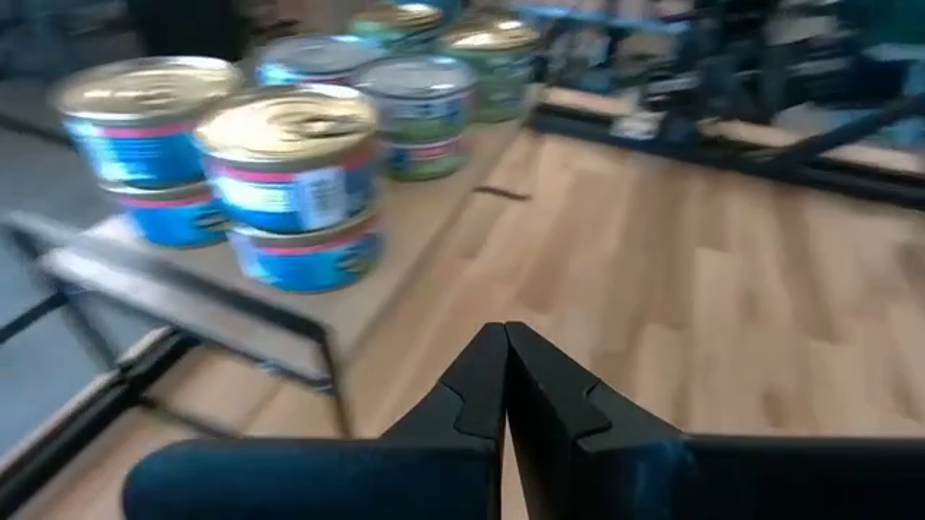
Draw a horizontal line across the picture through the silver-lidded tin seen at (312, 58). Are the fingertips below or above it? The fingertips appear below the silver-lidded tin seen at (312, 58) in the picture.
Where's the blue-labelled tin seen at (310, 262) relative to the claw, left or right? I'd say left.
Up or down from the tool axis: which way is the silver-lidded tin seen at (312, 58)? The gripper should go up.
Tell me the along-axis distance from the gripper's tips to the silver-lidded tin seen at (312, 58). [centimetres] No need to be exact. Looks like 28 cm.
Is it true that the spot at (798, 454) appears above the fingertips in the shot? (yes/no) No.
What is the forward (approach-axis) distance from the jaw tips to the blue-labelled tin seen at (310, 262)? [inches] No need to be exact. About 5 in.
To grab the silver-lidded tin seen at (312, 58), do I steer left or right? Left, I think.
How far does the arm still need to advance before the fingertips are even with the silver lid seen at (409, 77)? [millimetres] 249 mm from the fingertips.
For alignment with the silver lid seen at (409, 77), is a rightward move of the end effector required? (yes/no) No
